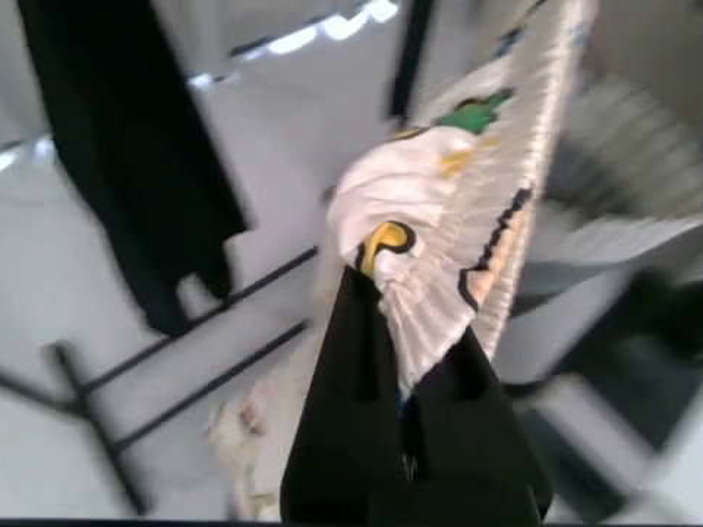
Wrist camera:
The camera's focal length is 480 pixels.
Operator: Which one's further back, the spot at pixel (692, 447) or the spot at pixel (700, 347)?
Robot: spot at pixel (692, 447)
Operator: What is the Euclidean distance between the spot at pixel (141, 344) and the spot at pixel (607, 100)? Give it in cm.
Robot: 105.0
Operator: Can you measure the spot at pixel (589, 236) to the spot at pixel (95, 249)? Give it in cm.
Robot: 105.8
Operator: What's the distance to the spot at pixel (687, 110) from the camera position? Give it in cm.
Robot: 130.6
Operator: What's farther from the viewpoint: the spot at pixel (607, 100) or the spot at pixel (141, 344)?
Robot: spot at pixel (141, 344)
